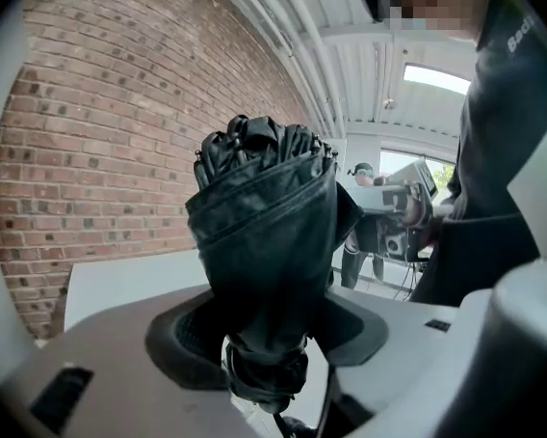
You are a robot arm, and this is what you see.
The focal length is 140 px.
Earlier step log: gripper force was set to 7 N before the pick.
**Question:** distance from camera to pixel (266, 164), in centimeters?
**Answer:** ~7.2 cm

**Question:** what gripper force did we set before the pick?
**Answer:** 7 N

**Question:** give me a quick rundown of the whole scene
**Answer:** A folded black umbrella is right in front of the camera, between the dark gripper fingers, with a white surface behind it. There's a wall on the left and a person in dark clothes on the right, near some equipment. Another person is further back, under a white ceiling with pipes and a light.

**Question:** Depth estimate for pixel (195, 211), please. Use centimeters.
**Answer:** ~7.2 cm

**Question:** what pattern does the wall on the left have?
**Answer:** It has a reddish-brown brick pattern with lighter mortar lines.

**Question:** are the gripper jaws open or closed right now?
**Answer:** Closed around an object

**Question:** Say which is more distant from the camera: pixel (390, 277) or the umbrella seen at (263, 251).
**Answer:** Pixel (390, 277)

